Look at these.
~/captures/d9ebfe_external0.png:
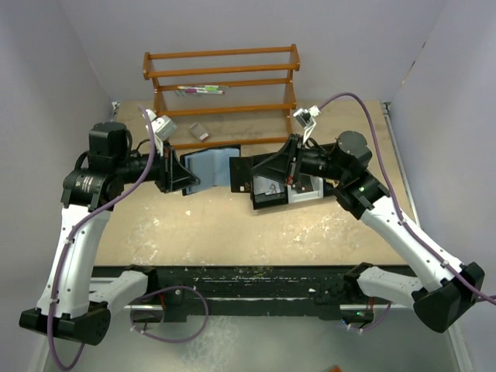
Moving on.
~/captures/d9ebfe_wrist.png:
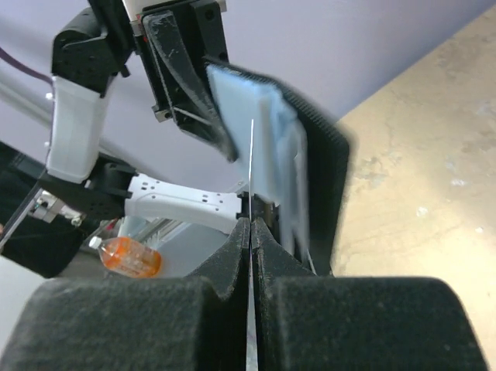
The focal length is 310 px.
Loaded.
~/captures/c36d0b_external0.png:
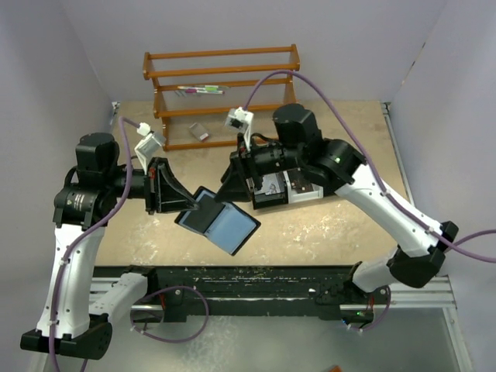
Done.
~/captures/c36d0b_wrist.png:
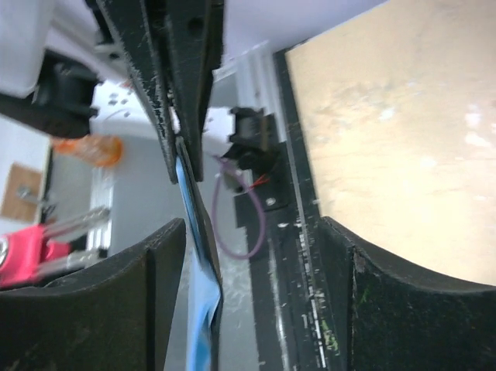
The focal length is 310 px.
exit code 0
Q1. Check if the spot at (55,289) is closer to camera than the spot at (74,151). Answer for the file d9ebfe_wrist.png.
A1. Yes.

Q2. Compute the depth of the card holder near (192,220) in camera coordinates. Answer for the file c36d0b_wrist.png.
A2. It's about 0.142 m away.

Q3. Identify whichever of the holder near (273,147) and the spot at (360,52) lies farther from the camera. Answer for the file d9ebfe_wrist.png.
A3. That would be the spot at (360,52).

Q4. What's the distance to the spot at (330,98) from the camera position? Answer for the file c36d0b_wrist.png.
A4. The spot at (330,98) sits about 0.581 m away.

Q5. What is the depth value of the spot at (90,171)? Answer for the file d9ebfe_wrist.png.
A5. It's roughly 0.456 m from the lens.

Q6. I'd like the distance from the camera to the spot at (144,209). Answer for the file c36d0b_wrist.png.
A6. It's roughly 0.736 m from the lens.

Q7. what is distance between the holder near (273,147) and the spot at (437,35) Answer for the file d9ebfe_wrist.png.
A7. Somewhere around 0.705 m.

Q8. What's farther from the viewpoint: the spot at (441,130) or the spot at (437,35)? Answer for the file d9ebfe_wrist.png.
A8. The spot at (437,35) is more distant.

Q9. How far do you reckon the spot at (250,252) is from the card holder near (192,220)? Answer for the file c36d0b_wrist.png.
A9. Just about 0.435 m.

